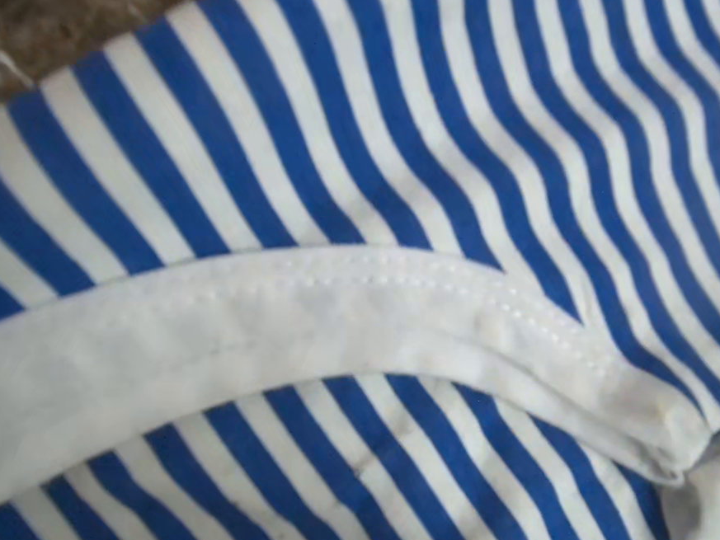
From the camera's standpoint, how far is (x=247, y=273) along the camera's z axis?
0.093 m

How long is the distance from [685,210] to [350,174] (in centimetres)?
6.7

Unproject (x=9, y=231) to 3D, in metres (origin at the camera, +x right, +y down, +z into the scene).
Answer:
(-0.052, -0.005, 0.093)

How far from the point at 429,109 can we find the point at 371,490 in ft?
0.210

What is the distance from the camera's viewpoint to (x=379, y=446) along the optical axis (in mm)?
96

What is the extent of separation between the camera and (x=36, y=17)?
10.4 cm

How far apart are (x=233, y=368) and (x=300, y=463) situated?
0.019m

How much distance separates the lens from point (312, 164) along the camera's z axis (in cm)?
9.9

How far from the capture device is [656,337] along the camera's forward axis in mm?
102

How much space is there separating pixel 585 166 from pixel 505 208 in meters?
0.018

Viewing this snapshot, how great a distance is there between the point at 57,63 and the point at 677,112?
0.364ft

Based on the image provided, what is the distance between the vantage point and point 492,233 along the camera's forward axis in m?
0.099

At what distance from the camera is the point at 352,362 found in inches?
3.75

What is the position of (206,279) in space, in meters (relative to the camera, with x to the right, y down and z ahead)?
(-0.023, 0.002, 0.093)

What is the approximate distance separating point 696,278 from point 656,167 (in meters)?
0.022

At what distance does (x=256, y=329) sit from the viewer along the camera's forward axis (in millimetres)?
93

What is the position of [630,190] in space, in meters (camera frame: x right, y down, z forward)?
(0.053, -0.014, 0.104)

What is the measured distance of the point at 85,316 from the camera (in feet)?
0.297
